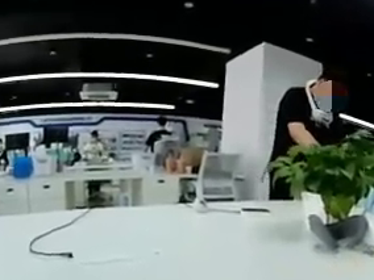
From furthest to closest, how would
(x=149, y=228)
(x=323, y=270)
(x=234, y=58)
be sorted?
(x=234, y=58)
(x=149, y=228)
(x=323, y=270)

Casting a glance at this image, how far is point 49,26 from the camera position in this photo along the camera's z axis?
3.155 m

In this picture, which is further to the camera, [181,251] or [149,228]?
[149,228]

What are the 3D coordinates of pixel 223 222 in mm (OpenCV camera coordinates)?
(118, 272, 878)

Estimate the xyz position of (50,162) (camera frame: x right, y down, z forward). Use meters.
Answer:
(-1.635, 0.165, 3.060)

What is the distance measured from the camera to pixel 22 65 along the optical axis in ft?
13.147

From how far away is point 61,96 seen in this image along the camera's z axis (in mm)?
5126

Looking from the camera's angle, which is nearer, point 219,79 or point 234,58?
point 234,58

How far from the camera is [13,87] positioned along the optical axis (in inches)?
178.50

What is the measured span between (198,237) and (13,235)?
55.7 cm

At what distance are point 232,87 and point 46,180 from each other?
271.6 centimetres

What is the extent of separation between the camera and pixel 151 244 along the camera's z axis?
2.104ft

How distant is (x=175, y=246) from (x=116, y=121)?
4.979 meters

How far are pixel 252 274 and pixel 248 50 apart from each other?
3696mm

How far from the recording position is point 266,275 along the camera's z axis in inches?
18.10

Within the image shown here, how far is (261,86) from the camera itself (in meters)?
3.290

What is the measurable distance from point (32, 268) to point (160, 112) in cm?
512.4

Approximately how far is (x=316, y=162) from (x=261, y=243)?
292 millimetres

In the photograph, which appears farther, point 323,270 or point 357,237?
point 357,237

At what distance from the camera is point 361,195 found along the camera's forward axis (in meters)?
0.646

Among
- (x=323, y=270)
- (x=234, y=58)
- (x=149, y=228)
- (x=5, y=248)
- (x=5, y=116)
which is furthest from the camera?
(x=5, y=116)

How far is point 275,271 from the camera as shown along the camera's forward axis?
480 millimetres

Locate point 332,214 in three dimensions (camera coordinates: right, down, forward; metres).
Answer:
(0.411, 0.199, 0.689)
